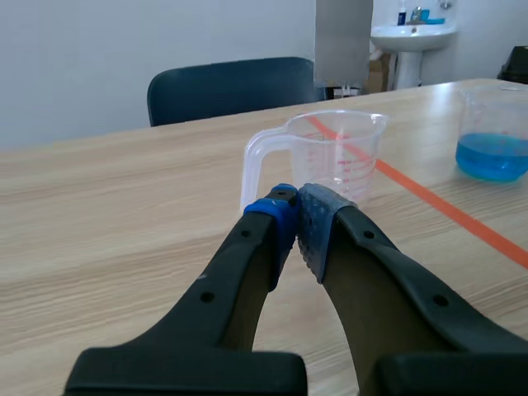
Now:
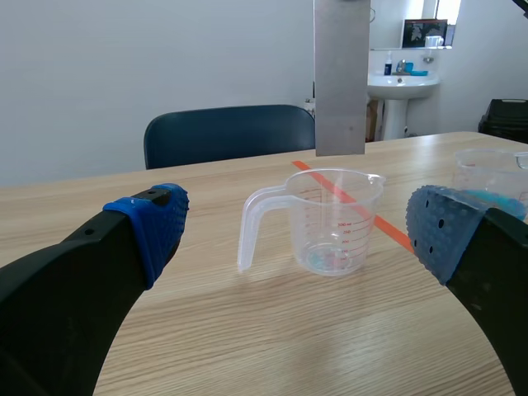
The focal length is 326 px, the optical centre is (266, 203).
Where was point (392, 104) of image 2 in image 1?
[405, 57]
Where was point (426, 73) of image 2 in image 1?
[443, 20]
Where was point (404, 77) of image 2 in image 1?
[419, 26]
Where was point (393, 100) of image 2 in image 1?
[407, 52]
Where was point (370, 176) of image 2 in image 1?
[372, 116]
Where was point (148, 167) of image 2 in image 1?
[152, 124]
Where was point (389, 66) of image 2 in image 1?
[403, 15]
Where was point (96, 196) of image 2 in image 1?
[102, 153]
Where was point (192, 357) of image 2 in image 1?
hidden
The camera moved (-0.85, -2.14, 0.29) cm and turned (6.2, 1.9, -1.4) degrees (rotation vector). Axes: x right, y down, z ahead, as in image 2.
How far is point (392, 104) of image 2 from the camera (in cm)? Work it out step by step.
In image 1: (405, 57)
Lens distortion: small
Corrected for the turn = (405, 57) rotated by (-6.2, -1.9, 1.4) degrees = (390, 102)
Parallax in x = 390 − 392 = -2 px, too small to triangulate
Depth by eye ≈ 239.1 cm
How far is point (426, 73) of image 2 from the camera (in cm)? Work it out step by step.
In image 1: (443, 20)
Lens distortion: small
Corrected for the turn = (443, 20) rotated by (-6.2, -1.9, 1.4) degrees = (424, 70)
Parallax in y = 70 − 73 = -3 px, too small to triangulate
Depth by eye ≈ 233.5 cm
